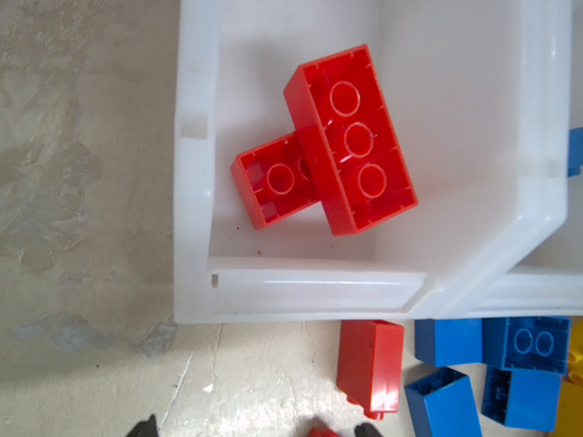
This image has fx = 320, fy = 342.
- If this photo were flipped top to bottom, would the blue brick at 441,396 appear to the right or left of the red oblong plastic brick at 332,93?
- right
- Imagine wiping the image blank with a sideways stroke beginning at the right border. Does the blue brick at 441,396 vanish ahead of the centre point?
- yes
- Ranked by vertical place in the image, with rank 1 nearest the top edge, which of the red oblong plastic brick at 332,93 or the blue brick at 441,396 has the higher-numbered rank?
- the blue brick
